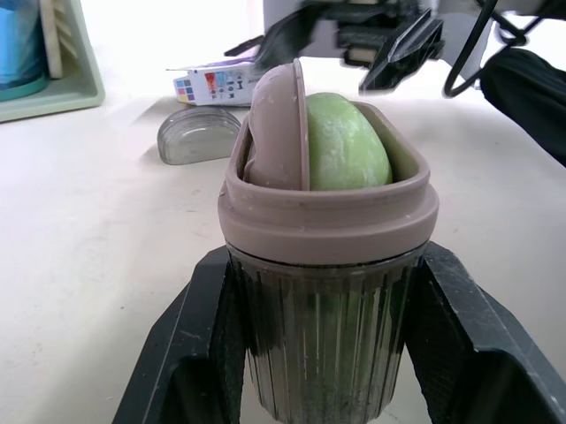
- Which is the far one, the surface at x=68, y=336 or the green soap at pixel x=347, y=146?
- My answer is the surface at x=68, y=336.
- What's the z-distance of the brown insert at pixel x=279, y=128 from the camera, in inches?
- Estimated at 2.6 in.
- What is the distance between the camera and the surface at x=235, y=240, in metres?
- Maybe 0.064 m.
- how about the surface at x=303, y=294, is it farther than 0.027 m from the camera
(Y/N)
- Y
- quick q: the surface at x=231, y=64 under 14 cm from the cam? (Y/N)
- N
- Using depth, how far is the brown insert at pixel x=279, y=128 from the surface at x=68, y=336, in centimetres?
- That's roughly 13.7 cm.
